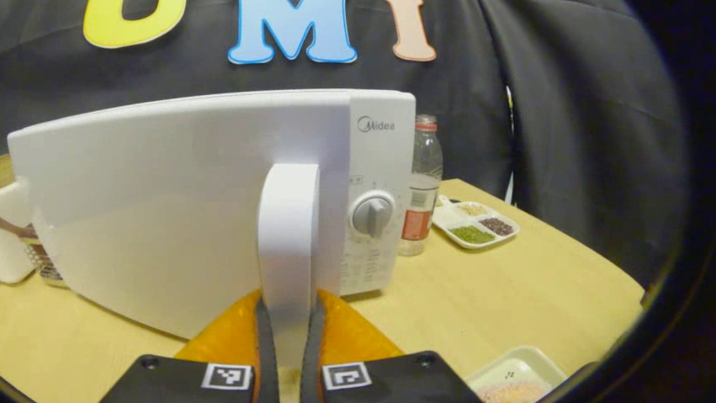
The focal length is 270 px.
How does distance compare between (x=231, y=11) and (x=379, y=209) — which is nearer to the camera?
(x=379, y=209)

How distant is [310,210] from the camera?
0.101m

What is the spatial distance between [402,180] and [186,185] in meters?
0.184

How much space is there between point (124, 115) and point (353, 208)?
193 mm

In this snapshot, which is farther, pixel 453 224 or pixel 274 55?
pixel 274 55

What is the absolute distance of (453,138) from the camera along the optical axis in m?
0.862

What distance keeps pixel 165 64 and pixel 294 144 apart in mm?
617

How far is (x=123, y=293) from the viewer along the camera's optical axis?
0.480ft

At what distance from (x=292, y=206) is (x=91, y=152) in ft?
0.410

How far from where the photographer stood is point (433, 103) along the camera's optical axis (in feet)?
2.622

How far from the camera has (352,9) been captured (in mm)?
607

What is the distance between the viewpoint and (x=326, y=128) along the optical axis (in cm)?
11.2

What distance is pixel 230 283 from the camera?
0.140 m

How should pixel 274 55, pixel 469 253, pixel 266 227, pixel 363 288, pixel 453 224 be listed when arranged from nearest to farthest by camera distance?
pixel 266 227 < pixel 363 288 < pixel 469 253 < pixel 453 224 < pixel 274 55

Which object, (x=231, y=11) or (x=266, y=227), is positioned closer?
(x=266, y=227)

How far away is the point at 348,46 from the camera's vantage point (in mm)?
640

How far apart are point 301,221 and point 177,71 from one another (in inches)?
24.99

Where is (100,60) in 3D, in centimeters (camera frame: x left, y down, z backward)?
(57.9, -37.0, -32.0)

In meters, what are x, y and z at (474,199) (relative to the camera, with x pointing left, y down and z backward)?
(-0.285, 0.003, -0.614)

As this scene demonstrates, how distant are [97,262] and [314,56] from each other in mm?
694

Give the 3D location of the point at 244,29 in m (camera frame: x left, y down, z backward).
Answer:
(0.256, -0.487, -0.497)

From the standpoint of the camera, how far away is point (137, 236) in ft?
0.398

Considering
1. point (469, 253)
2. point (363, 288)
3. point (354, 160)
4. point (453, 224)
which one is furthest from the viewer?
point (453, 224)
